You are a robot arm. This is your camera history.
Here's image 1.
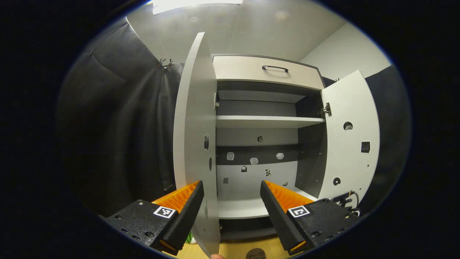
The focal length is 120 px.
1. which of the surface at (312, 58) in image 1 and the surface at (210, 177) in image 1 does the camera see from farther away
The surface at (312, 58) in image 1
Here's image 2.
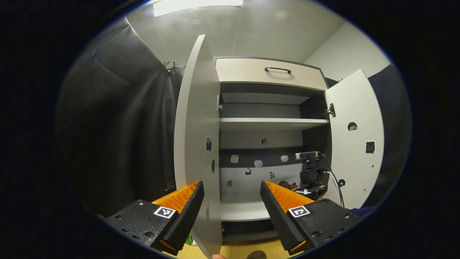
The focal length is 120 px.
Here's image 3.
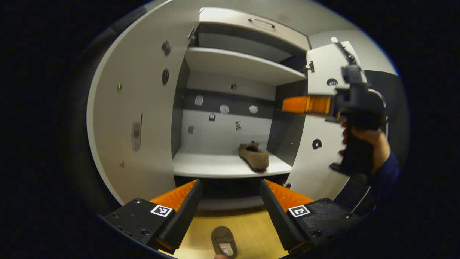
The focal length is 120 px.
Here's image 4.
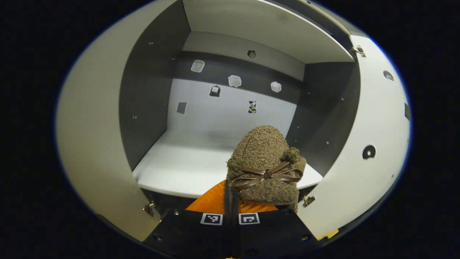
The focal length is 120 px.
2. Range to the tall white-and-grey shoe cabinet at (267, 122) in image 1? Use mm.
Roughly 478 mm
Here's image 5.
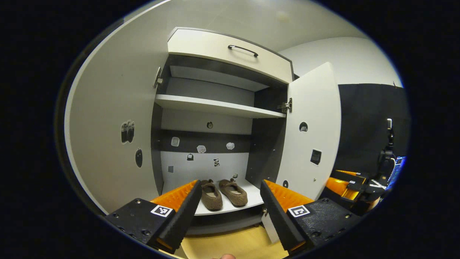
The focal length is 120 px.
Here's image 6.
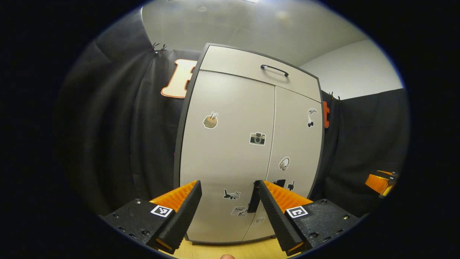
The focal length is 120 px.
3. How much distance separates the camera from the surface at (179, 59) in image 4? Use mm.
Roughly 315 mm
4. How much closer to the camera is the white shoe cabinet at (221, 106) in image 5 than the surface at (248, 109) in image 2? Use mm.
301 mm
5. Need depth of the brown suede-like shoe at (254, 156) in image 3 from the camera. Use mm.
Roughly 414 mm
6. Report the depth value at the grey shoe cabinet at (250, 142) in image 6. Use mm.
Roughly 356 mm
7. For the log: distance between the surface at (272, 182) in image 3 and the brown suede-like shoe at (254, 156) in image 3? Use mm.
Roughly 288 mm
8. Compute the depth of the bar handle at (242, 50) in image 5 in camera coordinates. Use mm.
Roughly 361 mm
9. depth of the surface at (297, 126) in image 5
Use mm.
Roughly 403 mm
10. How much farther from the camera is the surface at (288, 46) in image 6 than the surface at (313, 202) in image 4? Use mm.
1158 mm
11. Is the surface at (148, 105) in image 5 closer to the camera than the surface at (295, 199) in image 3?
Nope
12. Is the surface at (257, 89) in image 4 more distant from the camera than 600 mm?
Nope
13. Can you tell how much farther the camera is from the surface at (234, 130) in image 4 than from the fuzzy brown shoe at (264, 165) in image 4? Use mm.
Roughly 329 mm
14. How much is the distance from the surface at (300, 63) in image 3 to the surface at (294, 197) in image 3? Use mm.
Roughly 627 mm
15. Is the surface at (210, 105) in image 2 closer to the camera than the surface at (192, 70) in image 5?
Yep
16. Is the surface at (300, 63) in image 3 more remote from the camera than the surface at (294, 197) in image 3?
Yep
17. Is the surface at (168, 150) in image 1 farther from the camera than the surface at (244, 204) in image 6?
Yep
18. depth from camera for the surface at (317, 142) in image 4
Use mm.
Roughly 332 mm
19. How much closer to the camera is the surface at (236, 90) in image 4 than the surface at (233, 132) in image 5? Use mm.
273 mm
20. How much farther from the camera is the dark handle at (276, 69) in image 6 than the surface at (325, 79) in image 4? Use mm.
105 mm
